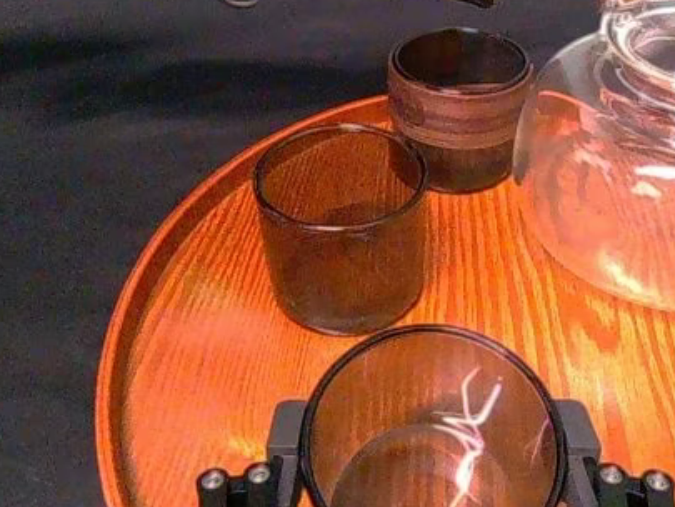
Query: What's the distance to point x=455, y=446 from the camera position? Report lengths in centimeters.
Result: Around 20.0 cm
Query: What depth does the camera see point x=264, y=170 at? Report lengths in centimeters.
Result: Around 26.2 cm
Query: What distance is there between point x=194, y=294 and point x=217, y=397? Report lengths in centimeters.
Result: Around 5.6 cm
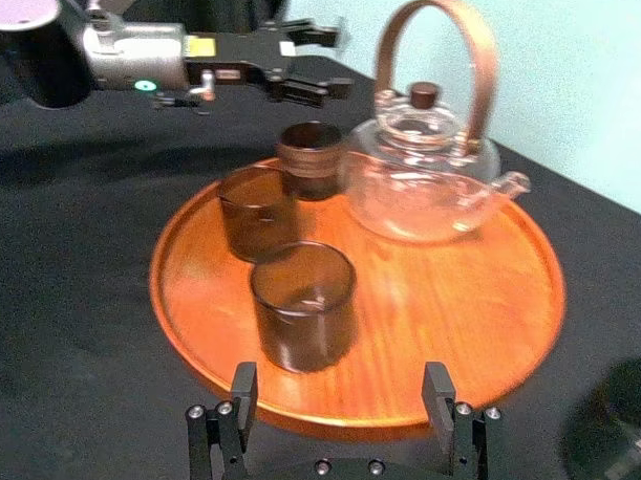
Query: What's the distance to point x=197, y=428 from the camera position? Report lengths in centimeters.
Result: Around 14.5 cm
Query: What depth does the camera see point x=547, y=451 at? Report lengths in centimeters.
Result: Around 22.5 cm
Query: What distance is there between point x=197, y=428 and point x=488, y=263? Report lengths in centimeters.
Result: Around 27.7 cm
